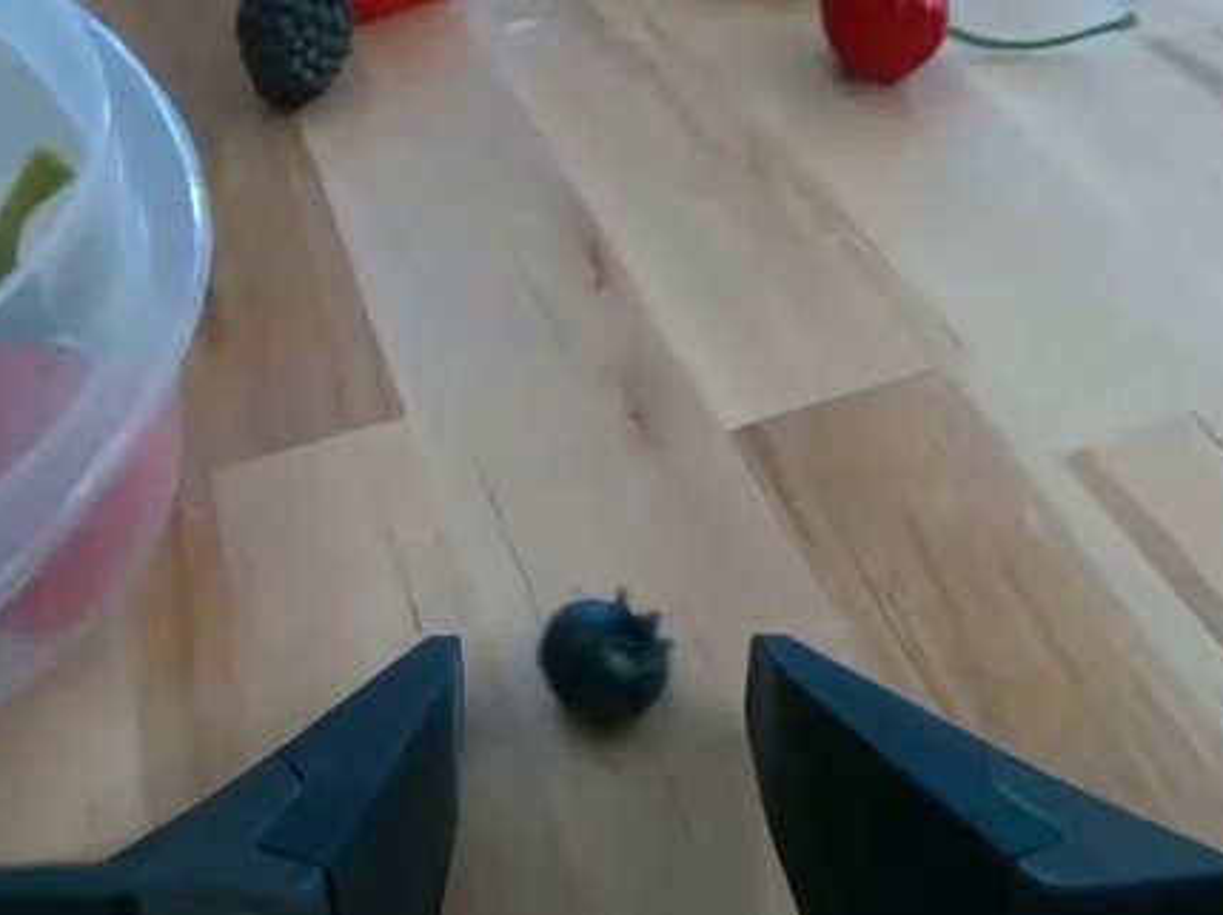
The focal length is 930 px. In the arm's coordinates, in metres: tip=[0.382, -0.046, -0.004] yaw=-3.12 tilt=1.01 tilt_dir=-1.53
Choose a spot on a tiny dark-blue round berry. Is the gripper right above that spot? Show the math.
Tiny dark-blue round berry: pixel (605, 657)
Spot straight below the gripper: (623, 674)
Offset right in the picture: about -0.002 m
Offset up in the picture: about 0.002 m
Picture right, in the arm's axes = (cos(yaw), sin(yaw)) = (cos(-3.12), sin(-3.12)) = (-1.000, -0.022)
Picture up, in the arm's axes = (-sin(yaw), cos(yaw)) = (0.022, -1.000)
Move = offset right * picture right + offset up * picture up = -0.002 * (-1.000, -0.022) + 0.002 * (0.022, -1.000) = (0.002, -0.002) m
Target = tip + move = (0.382, -0.046) + (0.002, -0.002) = (0.384, -0.048) m
Distance to move = sqrt(0.002^2 + (-0.002)^2) = 0.003 m
Lined up (within 0.02 m)? 0.003 < 0.02, so yes
